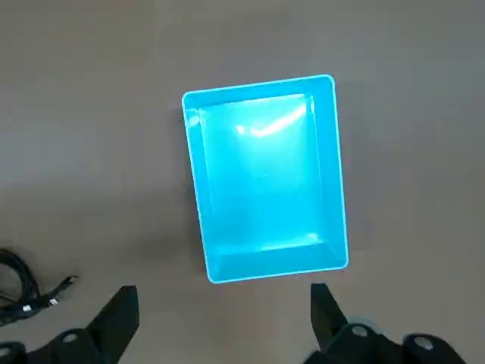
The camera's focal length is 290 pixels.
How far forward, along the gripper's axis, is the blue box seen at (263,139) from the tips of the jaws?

~42.4 cm

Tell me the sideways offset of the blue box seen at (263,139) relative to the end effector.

Right: 4.5 cm

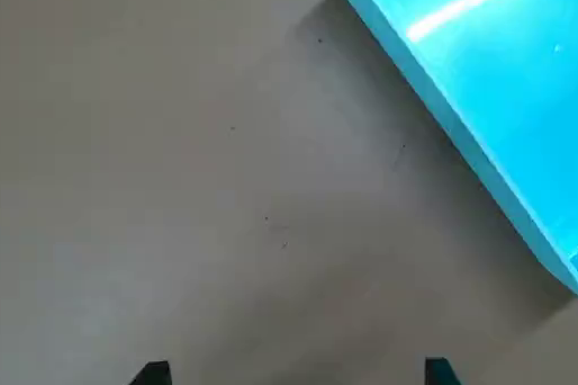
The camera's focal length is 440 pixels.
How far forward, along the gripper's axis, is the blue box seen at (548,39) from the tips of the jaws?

~21.7 cm

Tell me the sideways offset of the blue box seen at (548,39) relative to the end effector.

Right: 18.8 cm

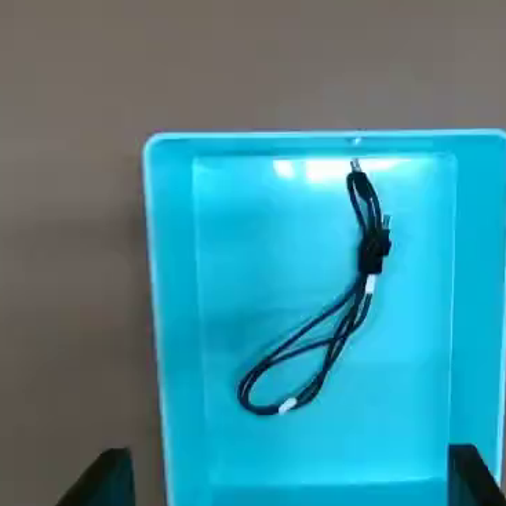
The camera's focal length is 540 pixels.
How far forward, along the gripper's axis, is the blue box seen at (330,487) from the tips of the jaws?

~30.9 cm

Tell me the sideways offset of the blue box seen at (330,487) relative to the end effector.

Right: 1.3 cm

